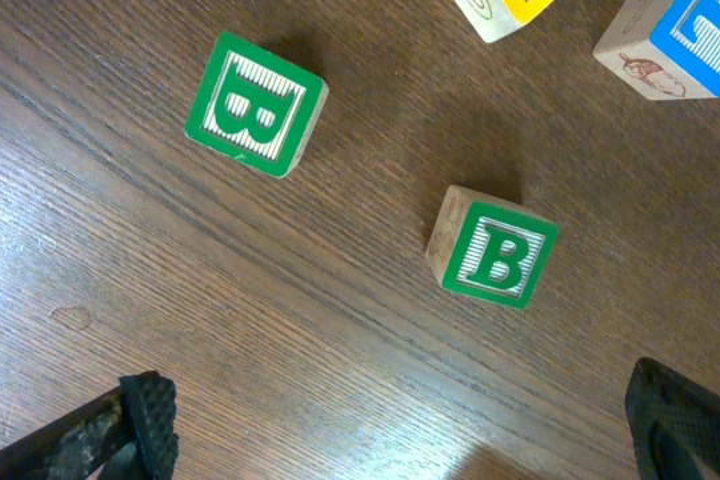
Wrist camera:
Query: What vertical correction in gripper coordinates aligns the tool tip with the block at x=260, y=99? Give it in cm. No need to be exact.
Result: It's 6 centimeters up in the gripper's frame.
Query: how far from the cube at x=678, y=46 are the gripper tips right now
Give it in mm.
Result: It measures 124 millimeters.
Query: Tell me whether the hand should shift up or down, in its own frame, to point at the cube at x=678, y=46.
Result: Go up.
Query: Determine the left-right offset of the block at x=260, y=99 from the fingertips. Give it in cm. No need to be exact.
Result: I'd say 3 centimeters to the left.
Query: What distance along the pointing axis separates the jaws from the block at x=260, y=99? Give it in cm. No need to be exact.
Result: Something like 5 centimeters.
